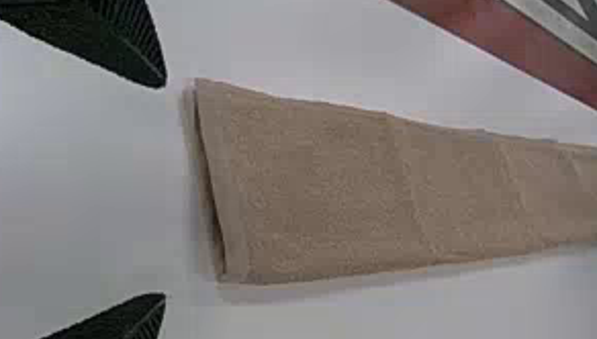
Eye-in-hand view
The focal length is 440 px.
1. The surface at <563, 186> is how far from the surface at <424, 21>? Use m.
0.315 metres
2. What is the distance between the camera and the surface at <274, 237>? Use m.
0.320 metres
3. What's the camera-distance offset of the surface at <373, 227> beyond the surface at <293, 311>? Use m.
0.073 metres
4. What's the z-distance of the surface at <187, 195> from the camera? Use m.
0.309 metres
5. please estimate depth for the surface at <289, 215>
Use m.
0.340 metres
6. How much distance separates the camera from the surface at <563, 186>? Use m.
0.610 metres
